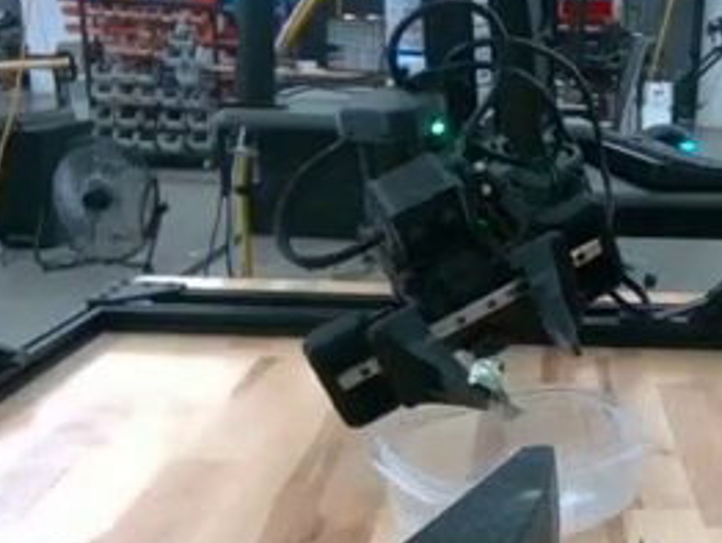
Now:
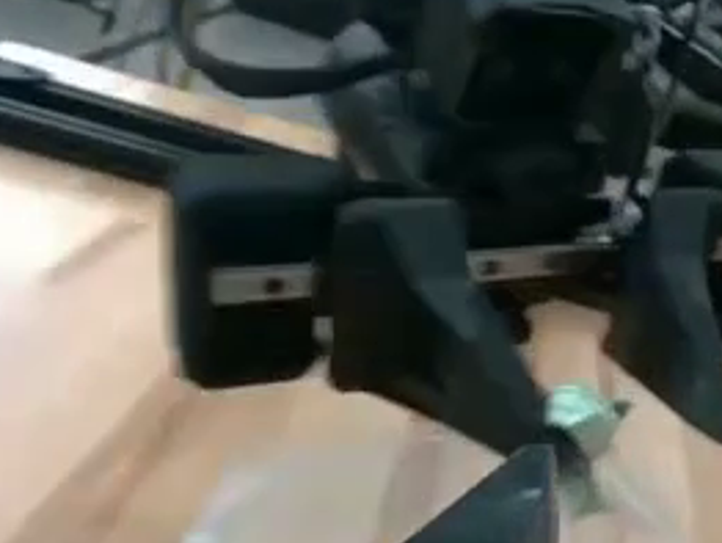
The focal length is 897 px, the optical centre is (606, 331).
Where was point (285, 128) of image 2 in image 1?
[354, 278]
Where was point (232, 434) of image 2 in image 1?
[377, 447]
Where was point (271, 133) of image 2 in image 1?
[346, 283]
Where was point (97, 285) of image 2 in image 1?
[265, 392]
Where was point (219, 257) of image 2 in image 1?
moved
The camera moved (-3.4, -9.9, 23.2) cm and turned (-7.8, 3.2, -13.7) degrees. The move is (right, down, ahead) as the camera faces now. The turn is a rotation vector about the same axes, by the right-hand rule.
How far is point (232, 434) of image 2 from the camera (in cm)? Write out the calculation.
Same point in image 1: (377, 447)
Lens distortion: small
Corrected for the turn = (377, 447) rotated by (7.8, -3.2, 13.7) degrees = (318, 262)
Parallax in y = 262 - 434 = -172 px
Pixels from centre = 262 - 331 = -69 px
Depth = (focal length * move down - pixels from centre * move ahead) / parallax = (897 * (-9.9) - (-69) * 23.2) / (-172) = (-8880.3 - (-1600.8)) / (-172) = -7279.5 / (-172) = 42.3 cm
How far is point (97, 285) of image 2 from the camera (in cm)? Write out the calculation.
Same point in image 1: (265, 392)
Lens distortion: small
Corrected for the turn = (265, 392) rotated by (7.8, -3.2, 13.7) degrees = (214, 180)
Parallax in x = 214 - 97 = 117 px
Pixels from centre = 214 - 606 = -392 px
Depth = (focal length * move right - pixels from centre * move ahead) / parallax = (897 * (-3.4) - (-392) * 23.2) / 117 = (-3049.8 - (-9094.4)) / 117 = 6044.6 / 117 = 51.7 cm
